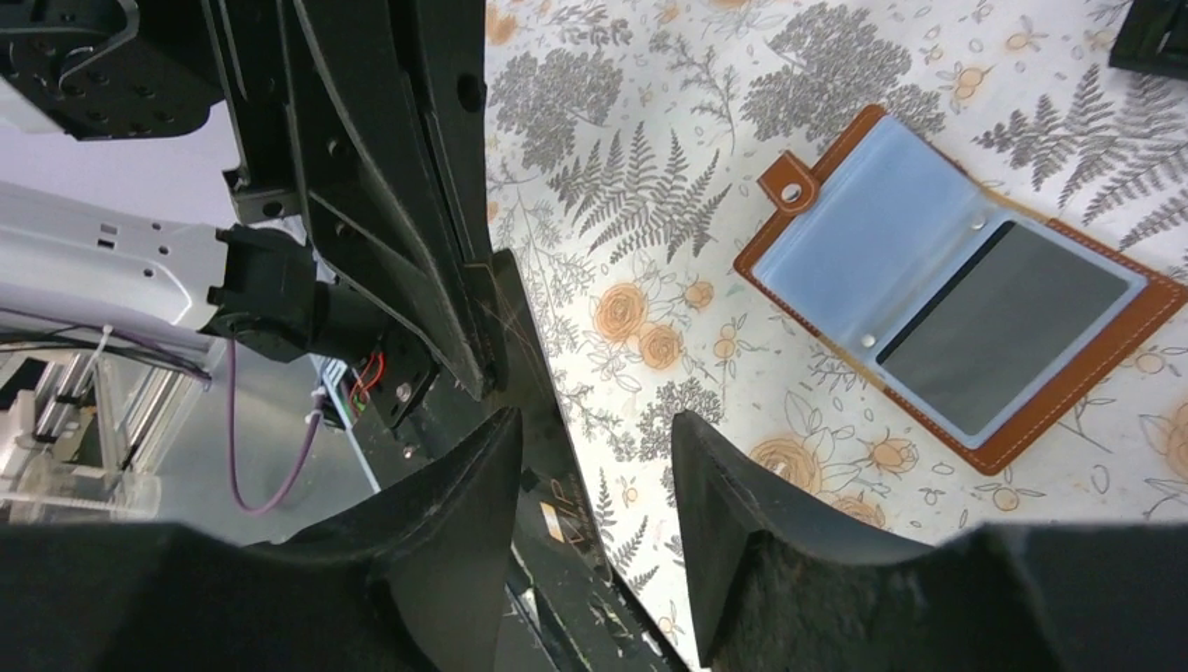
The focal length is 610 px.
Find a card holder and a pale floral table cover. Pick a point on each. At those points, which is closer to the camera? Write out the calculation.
Card holder: pixel (975, 304), depth: about 26.8 cm
Pale floral table cover: pixel (653, 97), depth: about 42.7 cm
Compare the depths: 26.8 < 42.7
Closer: card holder
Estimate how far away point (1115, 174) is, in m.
0.258
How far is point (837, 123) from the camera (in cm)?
34.0
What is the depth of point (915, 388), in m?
0.275
